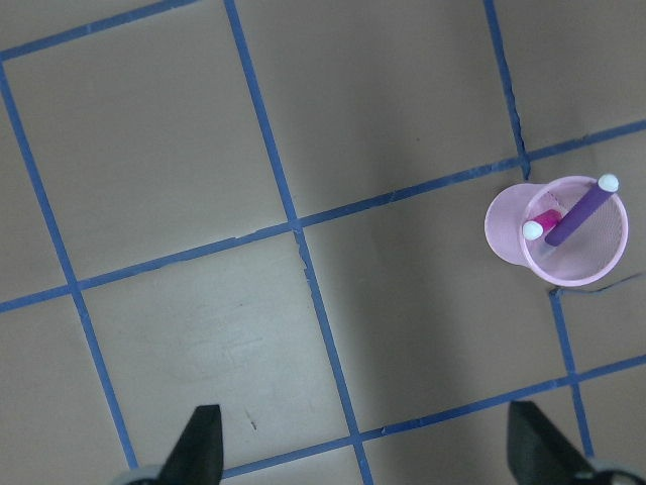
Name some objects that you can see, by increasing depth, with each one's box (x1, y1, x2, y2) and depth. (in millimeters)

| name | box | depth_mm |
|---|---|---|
| purple marker | [544, 174, 619, 248] | 362 |
| pink marker | [523, 209, 562, 240] | 370 |
| pink cup | [484, 176, 629, 287] | 410 |

